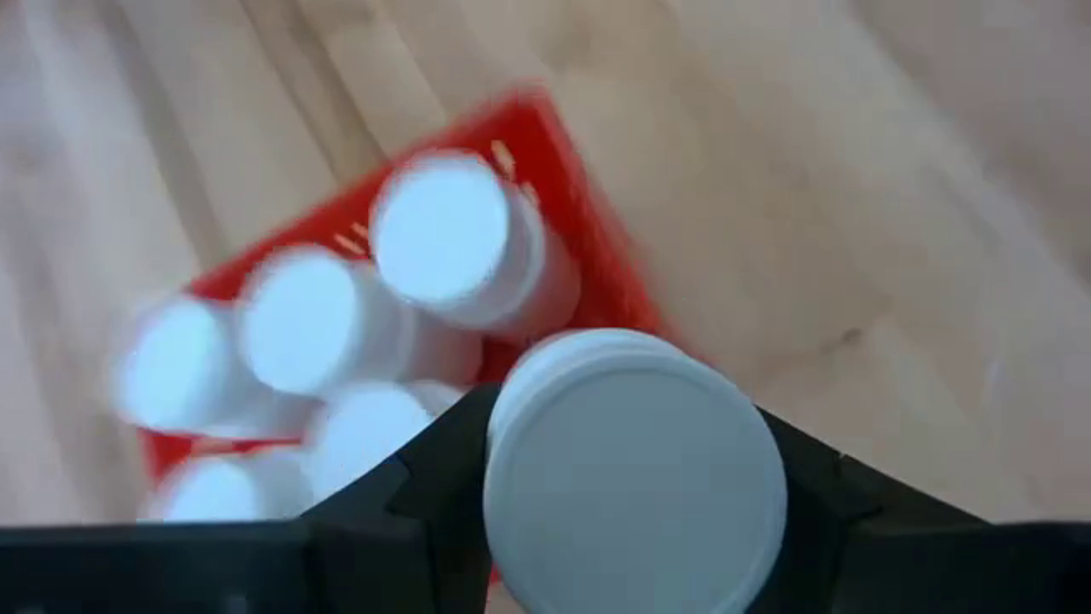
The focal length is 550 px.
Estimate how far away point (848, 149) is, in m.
0.19
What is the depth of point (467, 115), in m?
0.23
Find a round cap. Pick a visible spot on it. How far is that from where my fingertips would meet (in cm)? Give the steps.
Where the fingertips would meet: pixel (601, 410), depth ≈ 11.0 cm
Round cap: pixel (638, 493), depth ≈ 6.4 cm
Forward = object depth − fingertip depth = 6.4 − 11.0 = -4.6 cm
Right of the fingertips ≈ 0.0 cm
Down from the fingertips ≈ 0.2 cm
Total distance = √(forward² + right² + down²) = √((-4.6)² + 0.0² + 0.2²) = 4.6 cm
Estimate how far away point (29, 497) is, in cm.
25.8
